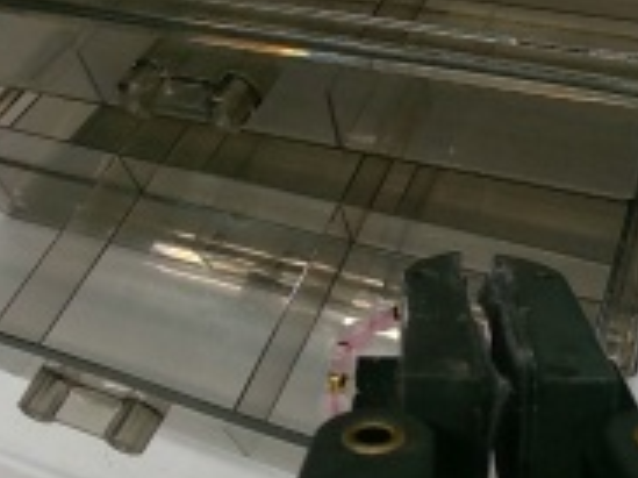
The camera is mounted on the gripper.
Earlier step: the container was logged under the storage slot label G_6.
Which lies at the greater depth: point 148,375 or point 618,280? Reply in plain English.
It's point 148,375.
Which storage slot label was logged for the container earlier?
Slot G_6
How much distance separates the camera from the small handle at 88,409? Reply in plain English.
18 cm from the camera.
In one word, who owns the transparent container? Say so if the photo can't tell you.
Unknown
Give me the depth of point 228,326. Reply in plain English.
Roughly 25 cm.
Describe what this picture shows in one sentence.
A dark gripper with two jaws is in front of a see-through, smoky-tinted plastic container on a white surface, with a thin pink beaded-looking strand beside the jaws.
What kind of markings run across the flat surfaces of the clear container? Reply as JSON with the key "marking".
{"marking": "straight dark lines"}
